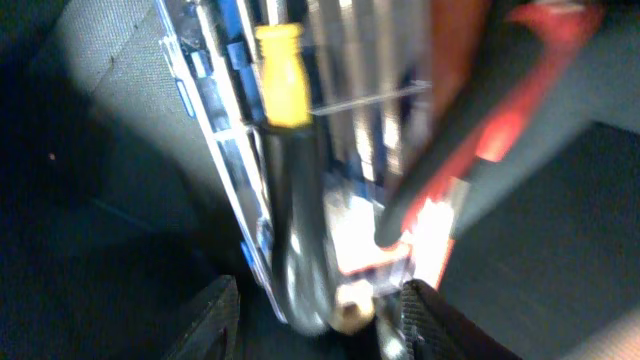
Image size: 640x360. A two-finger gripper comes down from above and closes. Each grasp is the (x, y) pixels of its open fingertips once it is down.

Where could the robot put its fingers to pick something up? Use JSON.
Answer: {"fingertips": [[228, 183], [351, 164]]}

